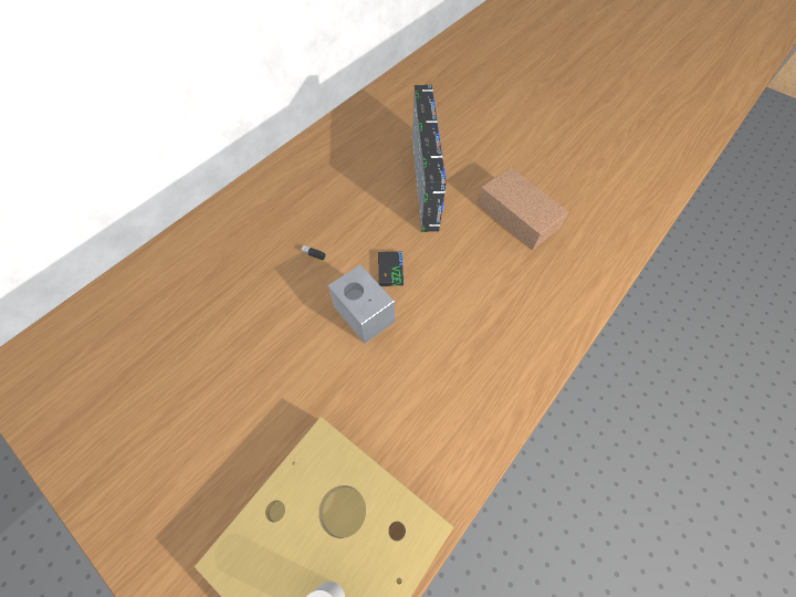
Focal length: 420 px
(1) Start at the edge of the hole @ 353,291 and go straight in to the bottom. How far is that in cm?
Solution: 2 cm
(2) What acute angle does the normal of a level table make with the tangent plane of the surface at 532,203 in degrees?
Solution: 90°
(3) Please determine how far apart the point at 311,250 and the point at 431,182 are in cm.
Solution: 21 cm
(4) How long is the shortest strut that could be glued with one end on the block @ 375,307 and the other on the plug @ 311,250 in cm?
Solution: 7 cm
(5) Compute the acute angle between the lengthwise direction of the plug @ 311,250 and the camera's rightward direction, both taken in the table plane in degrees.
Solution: 23°
